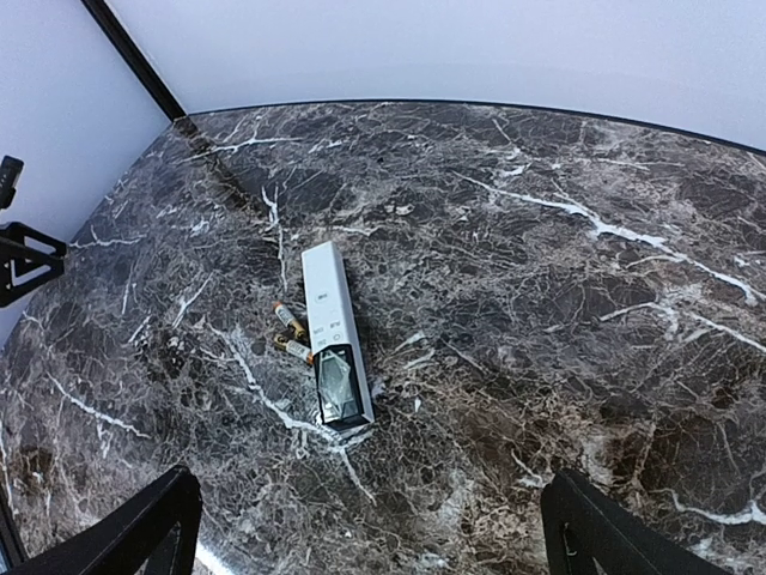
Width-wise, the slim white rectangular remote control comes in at 3.2 centimetres.
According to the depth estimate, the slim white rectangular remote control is 26.7 centimetres from the camera.
